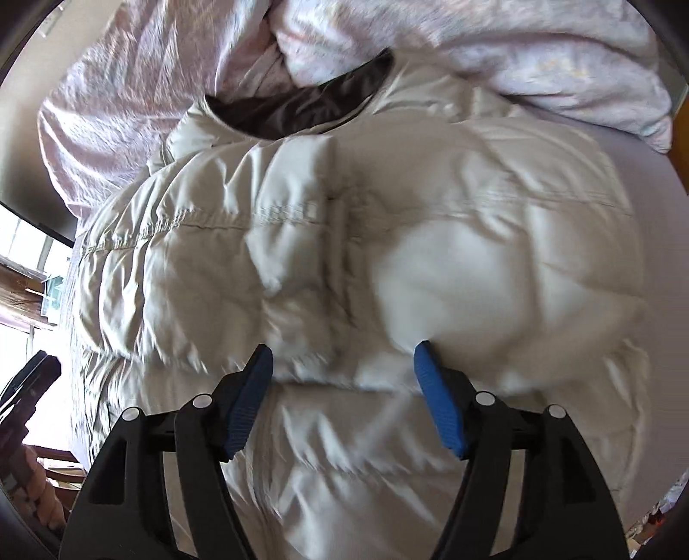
> Which is closest to the camera between the spot at (228,421) and the spot at (504,458)? Return JSON.
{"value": "spot at (504,458)"}
> Of the spot at (420,111) and the spot at (458,384), which one is farther from the camera? Return JSON.
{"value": "spot at (420,111)"}
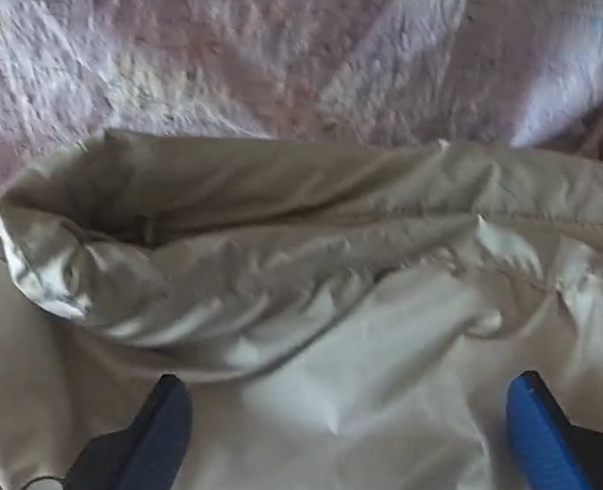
> Which is closest to the camera between the spot at (113,50) and the spot at (331,481)? Return JSON.
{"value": "spot at (331,481)"}
> Of the spot at (31,456) and the spot at (217,117), which one is farther from the camera? Return JSON.
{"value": "spot at (217,117)"}
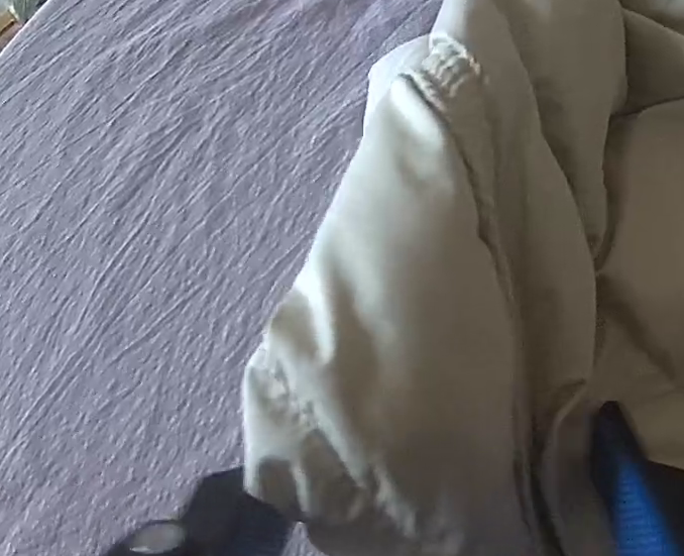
> Which is closest to the camera between the spot at (190,150) and the spot at (62,11)? Return JSON.
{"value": "spot at (190,150)"}
> Of the spot at (474,409) and the spot at (391,27), which one is farther from the camera? Return JSON.
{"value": "spot at (391,27)"}
